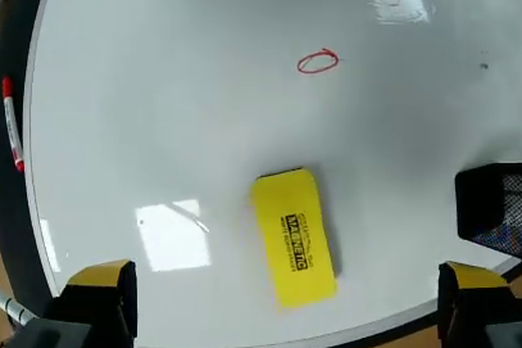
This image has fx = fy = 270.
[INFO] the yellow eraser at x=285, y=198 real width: 4.6 centimeters
